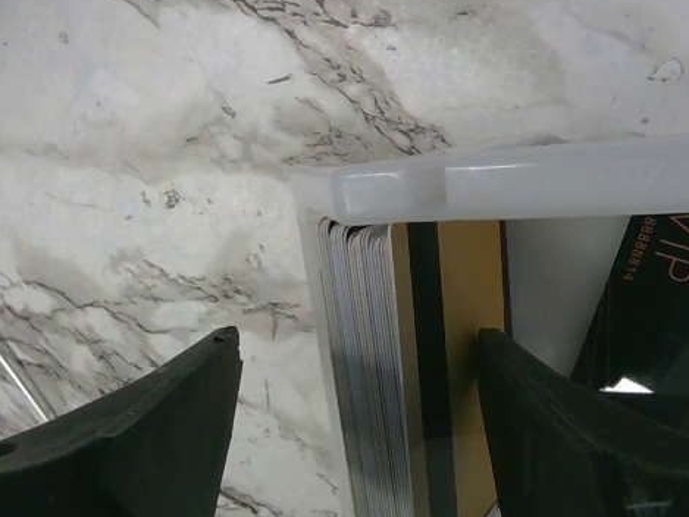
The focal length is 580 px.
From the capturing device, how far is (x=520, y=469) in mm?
101

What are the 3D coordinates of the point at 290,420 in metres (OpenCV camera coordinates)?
(-0.021, 0.062, 0.222)

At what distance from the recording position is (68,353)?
0.894ft

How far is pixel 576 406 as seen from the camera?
8.9cm

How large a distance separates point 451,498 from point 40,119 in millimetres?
217

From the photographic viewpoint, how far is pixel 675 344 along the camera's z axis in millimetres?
141

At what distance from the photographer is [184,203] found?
21.9cm

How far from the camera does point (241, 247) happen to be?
0.21 meters

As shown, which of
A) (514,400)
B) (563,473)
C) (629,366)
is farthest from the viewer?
(629,366)

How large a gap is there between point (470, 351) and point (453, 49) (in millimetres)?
85

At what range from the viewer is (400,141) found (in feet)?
0.58

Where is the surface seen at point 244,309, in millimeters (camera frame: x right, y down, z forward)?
(-37, 19, 219)

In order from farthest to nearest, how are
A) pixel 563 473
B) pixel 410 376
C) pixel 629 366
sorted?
pixel 629 366 → pixel 410 376 → pixel 563 473

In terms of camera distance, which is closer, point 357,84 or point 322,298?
point 322,298

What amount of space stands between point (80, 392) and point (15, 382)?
47 mm

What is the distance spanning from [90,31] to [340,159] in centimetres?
11.2

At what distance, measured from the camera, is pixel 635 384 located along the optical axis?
0.15m

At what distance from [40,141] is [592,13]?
0.22 m

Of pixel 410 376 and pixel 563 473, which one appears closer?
pixel 563 473

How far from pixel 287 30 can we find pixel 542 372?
13.3cm

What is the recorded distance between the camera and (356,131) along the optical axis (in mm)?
181

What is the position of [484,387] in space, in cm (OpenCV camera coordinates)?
(3.3, 3.1, 13.6)

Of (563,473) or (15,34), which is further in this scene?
(15,34)
